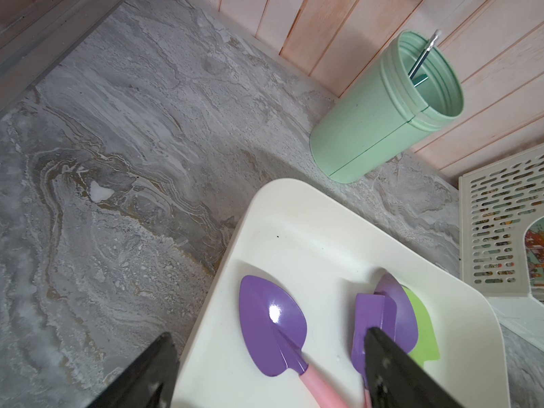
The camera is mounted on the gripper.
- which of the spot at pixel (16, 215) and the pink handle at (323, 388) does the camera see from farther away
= pink handle at (323, 388)
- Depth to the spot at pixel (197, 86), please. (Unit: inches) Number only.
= 12.0
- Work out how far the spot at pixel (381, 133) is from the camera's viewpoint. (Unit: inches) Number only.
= 9.9
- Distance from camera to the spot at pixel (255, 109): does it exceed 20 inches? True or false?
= false
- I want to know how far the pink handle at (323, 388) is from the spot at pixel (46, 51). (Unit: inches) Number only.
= 17.6
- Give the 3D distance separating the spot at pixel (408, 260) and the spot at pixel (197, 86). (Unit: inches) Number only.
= 13.2
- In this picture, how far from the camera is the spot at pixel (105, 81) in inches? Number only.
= 10.3
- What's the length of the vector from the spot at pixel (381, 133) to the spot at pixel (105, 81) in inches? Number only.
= 12.4
